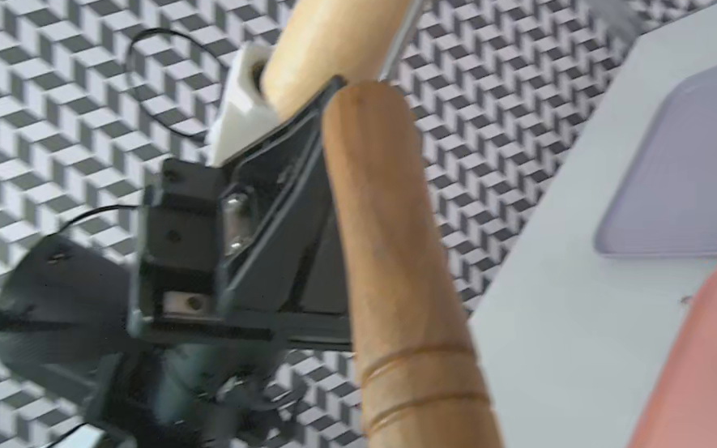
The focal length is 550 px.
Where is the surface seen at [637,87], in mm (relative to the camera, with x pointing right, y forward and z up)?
(362, 690, 163)

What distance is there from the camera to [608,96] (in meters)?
0.736

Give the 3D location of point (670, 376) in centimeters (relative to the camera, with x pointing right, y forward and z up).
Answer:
(22.8, 38.1, -10.4)

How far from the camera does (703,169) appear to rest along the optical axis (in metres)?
0.497

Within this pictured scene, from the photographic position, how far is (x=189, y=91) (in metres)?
0.677

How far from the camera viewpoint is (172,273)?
0.211 meters

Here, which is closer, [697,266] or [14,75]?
[697,266]

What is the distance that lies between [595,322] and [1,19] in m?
0.691

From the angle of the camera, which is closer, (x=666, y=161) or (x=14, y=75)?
(x=666, y=161)

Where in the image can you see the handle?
(414, 314)

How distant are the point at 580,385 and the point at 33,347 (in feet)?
1.336

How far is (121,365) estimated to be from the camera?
0.893 ft

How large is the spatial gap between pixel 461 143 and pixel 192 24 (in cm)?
38.3

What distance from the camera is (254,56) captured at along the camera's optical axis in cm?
24.5

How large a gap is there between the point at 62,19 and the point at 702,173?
2.269 ft

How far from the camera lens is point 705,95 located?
561 mm

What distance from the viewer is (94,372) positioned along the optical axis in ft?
0.896

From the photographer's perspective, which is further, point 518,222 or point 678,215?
point 518,222
